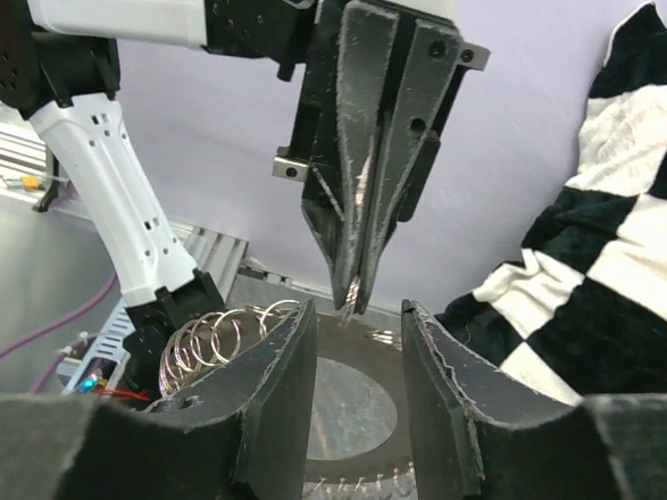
Q: I want the one farther from the camera, point (77, 244) or point (255, 428). Tell me briefly.
A: Point (77, 244) is more distant.
Q: Give me the difference in range between point (333, 134) and point (501, 480), the first being farther. Tell me briefly.
A: 0.181 metres, approximately.
Q: Tell me if point (232, 158) is nearer to the camera than 1 metre. Yes or no?
A: yes
Q: How far apart, point to point, are point (255, 428) and point (77, 244)? Tell me briefly.
A: It's about 0.732 metres.
